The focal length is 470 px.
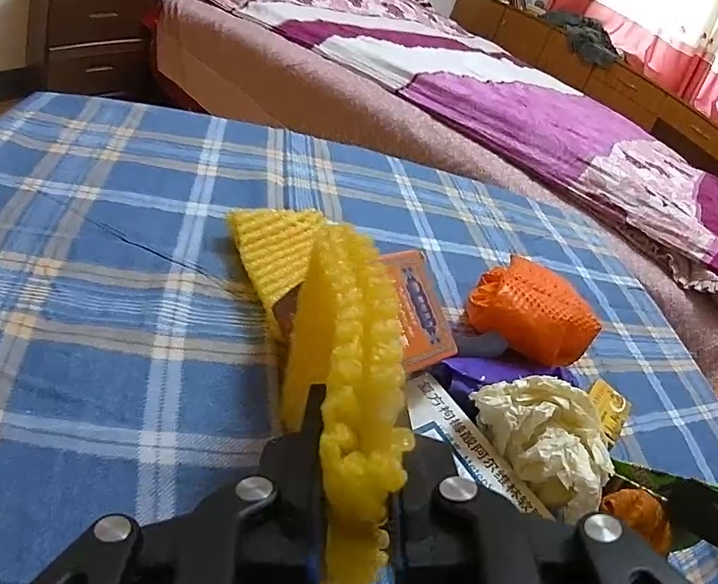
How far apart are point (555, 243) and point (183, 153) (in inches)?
12.37

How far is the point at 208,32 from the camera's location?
1.159 m

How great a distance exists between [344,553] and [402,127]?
2.912 ft

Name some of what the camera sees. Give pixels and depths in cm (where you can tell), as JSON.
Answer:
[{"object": "blue plaid tablecloth", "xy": [27, 309], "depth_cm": 16.4}, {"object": "yellow foam net", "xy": [346, 325]}]

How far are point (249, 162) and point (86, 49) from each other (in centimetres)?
138.5

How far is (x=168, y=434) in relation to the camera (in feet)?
0.498

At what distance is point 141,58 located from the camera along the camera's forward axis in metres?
1.367

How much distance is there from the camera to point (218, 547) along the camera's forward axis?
0.062 meters

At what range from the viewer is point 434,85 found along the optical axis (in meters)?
0.949

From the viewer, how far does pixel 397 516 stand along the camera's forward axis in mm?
76

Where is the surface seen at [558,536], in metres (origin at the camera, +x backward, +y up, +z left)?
(-0.068, -0.043, -0.035)

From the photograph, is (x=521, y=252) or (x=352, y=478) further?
(x=521, y=252)

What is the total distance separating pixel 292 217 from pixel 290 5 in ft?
4.613

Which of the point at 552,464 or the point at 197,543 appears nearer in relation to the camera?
the point at 197,543

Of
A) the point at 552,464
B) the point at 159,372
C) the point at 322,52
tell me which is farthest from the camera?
the point at 322,52

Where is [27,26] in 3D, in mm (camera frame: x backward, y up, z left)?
(-1170, 952, 1210)

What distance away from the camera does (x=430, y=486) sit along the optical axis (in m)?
0.081

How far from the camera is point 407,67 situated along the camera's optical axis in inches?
39.72
